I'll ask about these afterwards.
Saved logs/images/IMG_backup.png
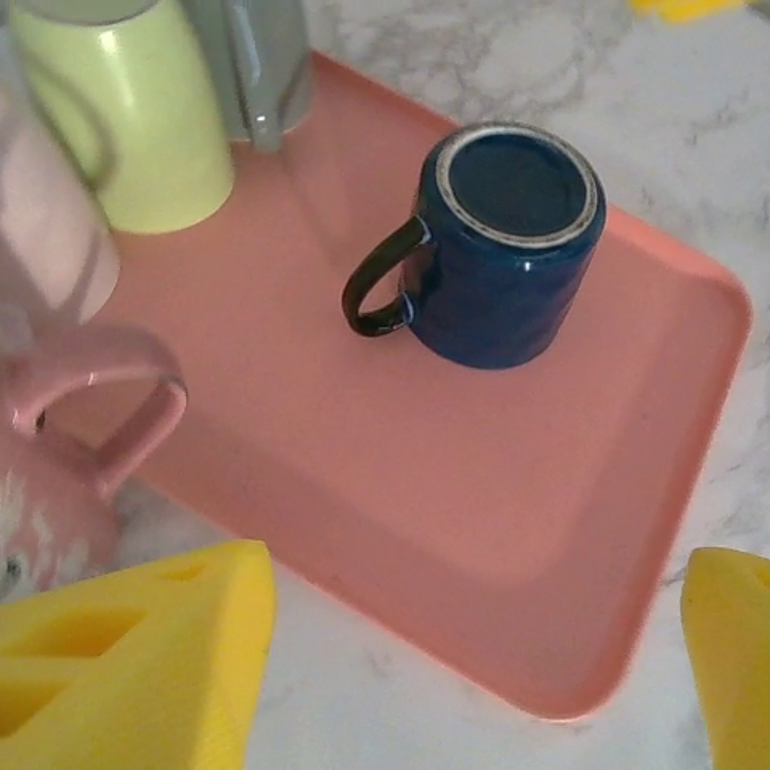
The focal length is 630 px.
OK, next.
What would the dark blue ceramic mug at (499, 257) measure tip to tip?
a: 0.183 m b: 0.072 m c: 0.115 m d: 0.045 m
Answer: c
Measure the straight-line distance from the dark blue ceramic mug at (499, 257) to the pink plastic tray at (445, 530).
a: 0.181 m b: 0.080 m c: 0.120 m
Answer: c
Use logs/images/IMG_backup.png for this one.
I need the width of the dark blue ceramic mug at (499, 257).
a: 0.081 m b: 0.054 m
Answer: a
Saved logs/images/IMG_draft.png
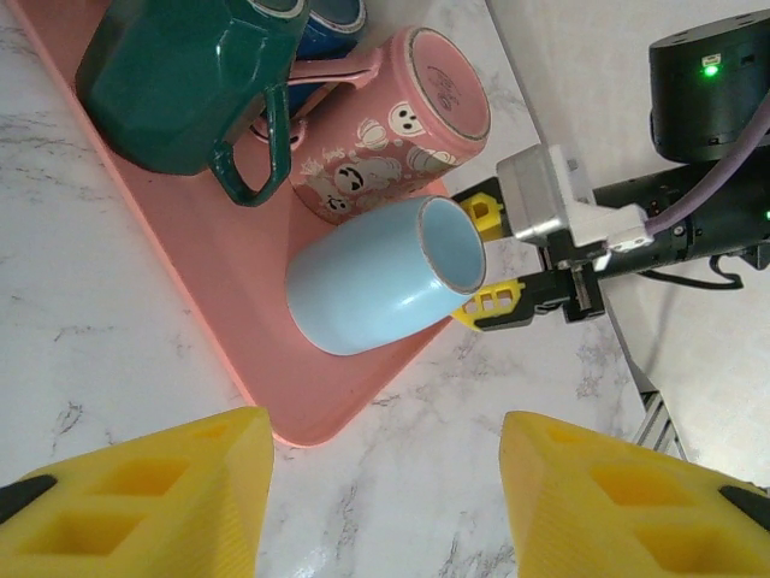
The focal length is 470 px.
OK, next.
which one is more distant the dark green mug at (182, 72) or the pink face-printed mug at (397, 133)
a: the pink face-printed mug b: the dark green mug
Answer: a
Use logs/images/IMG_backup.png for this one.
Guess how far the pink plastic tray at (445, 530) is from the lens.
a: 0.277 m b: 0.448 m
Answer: a
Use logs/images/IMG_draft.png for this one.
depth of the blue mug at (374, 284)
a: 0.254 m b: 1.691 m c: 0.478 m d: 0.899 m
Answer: a
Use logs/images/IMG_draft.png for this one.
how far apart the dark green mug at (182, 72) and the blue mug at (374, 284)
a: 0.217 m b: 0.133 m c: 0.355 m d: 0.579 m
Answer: b
